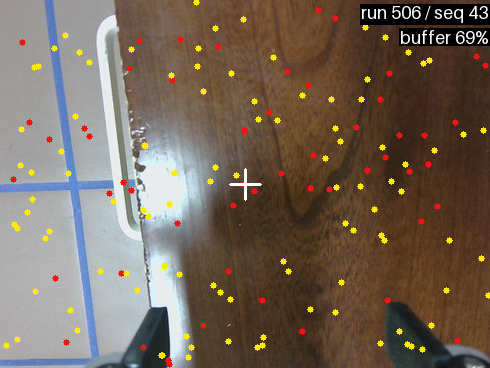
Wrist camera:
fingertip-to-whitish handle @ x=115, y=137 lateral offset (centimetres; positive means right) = -12.6
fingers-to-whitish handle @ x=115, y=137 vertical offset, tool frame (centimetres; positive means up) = +8.1
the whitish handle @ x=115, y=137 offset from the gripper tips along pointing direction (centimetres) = 15.1
